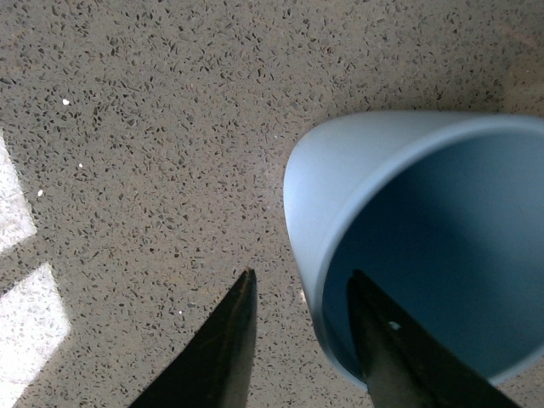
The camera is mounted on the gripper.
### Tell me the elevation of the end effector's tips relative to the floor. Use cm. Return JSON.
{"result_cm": 8.0}

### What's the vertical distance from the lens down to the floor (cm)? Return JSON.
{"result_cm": 17.3}

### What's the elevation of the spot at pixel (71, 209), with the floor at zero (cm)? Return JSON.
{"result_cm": 0.0}

